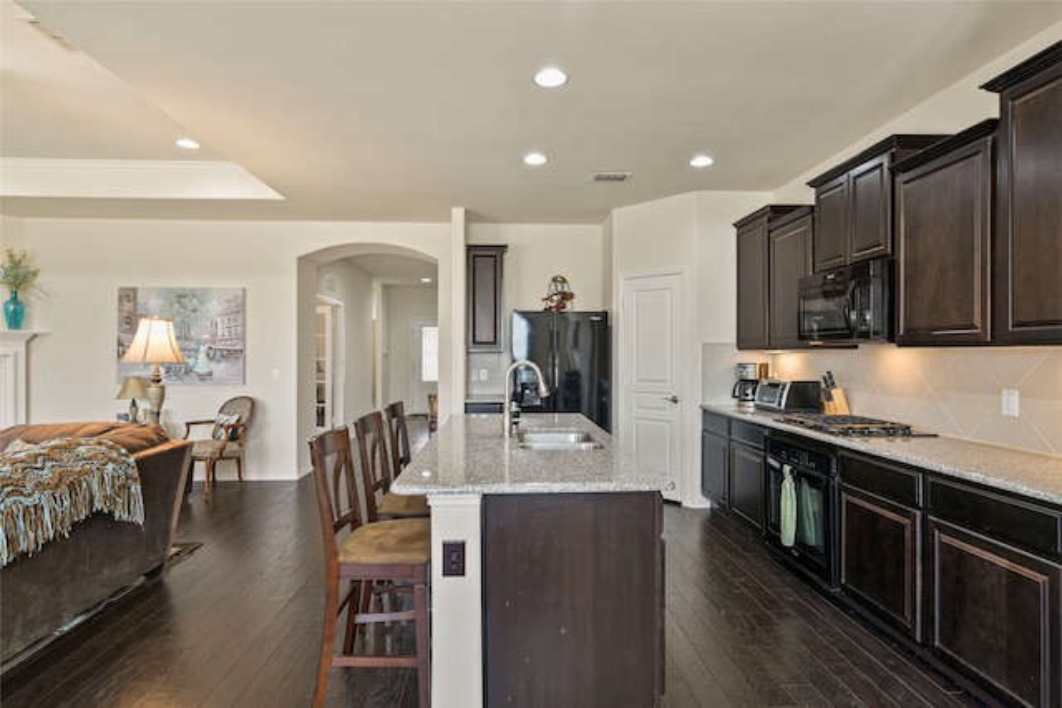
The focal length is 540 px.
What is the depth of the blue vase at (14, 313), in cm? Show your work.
Edges: (14, 290), (14, 330)
Real size ≈ 38.9 cm
Size in pixels = 330 − 290 = 40 px
Depth = focal length × real size / size in pixels = 540 × 38.9 / 40 = 525.1 cm
